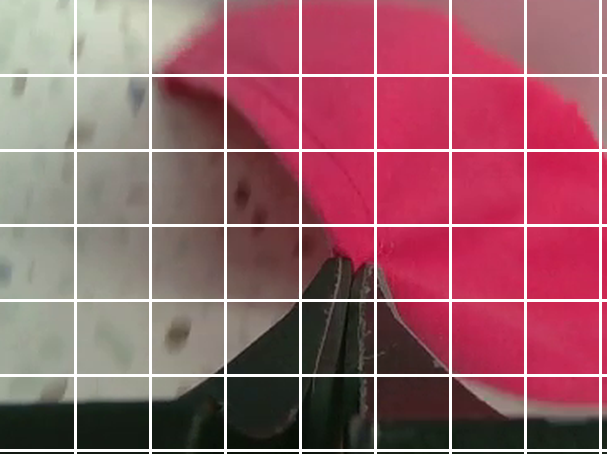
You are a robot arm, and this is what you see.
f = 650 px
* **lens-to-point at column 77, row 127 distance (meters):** 0.465
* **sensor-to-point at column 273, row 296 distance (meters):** 0.485
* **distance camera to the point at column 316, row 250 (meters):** 0.517
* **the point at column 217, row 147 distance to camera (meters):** 0.510
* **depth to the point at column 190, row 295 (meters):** 0.458
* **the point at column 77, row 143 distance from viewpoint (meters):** 0.460
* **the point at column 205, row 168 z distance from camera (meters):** 0.498
